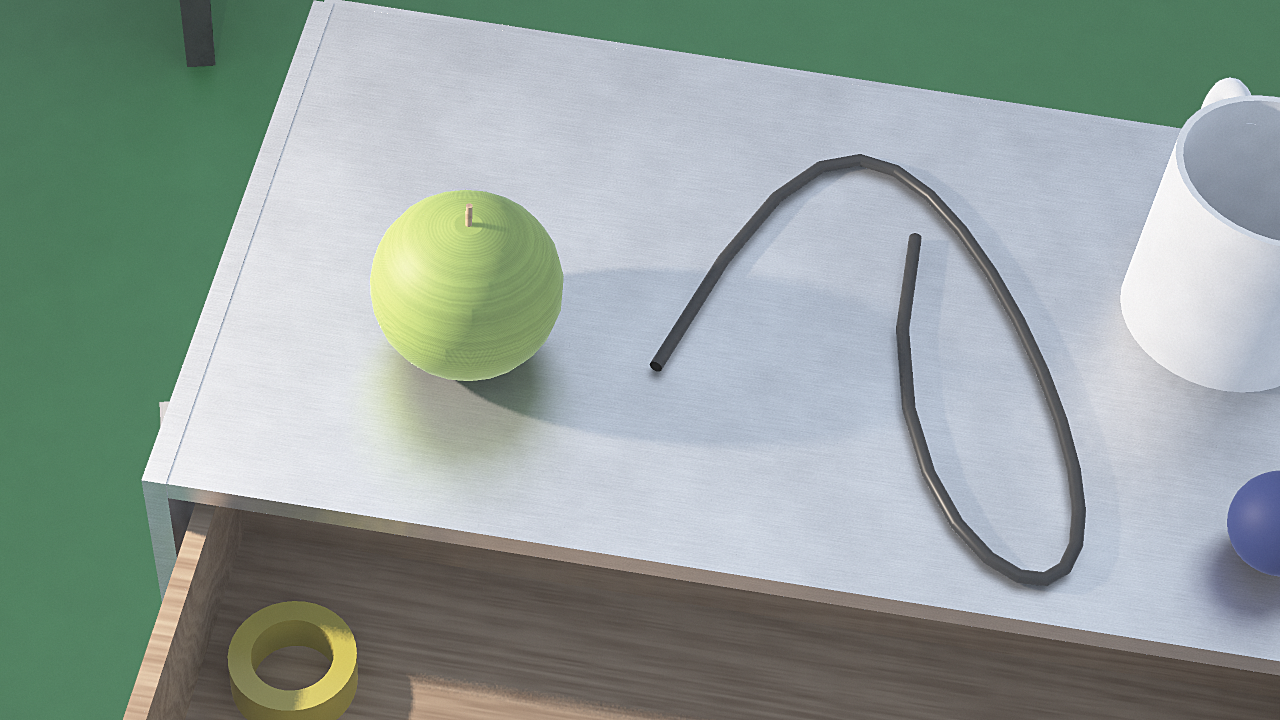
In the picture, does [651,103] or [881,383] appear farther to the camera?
[651,103]

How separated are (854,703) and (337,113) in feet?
1.105

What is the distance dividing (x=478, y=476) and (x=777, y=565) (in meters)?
0.119

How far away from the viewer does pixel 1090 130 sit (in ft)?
3.183

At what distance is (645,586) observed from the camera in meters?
0.884

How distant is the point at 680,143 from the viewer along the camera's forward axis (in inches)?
37.18

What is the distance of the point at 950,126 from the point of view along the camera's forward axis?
3.165 ft

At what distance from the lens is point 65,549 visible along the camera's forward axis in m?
2.205

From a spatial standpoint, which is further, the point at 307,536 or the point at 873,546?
the point at 307,536

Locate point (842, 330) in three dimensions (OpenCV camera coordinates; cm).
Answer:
(8.3, -1.2, 88.2)

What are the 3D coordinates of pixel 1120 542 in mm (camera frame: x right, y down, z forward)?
(184, 70, 825)

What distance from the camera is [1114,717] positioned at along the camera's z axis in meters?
0.871

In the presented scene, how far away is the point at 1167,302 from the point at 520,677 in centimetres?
30.0

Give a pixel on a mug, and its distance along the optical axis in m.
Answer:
(1208, 262), 0.834 m

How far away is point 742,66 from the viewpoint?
0.979 metres

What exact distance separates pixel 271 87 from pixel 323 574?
1.852 m

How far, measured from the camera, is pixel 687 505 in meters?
0.820
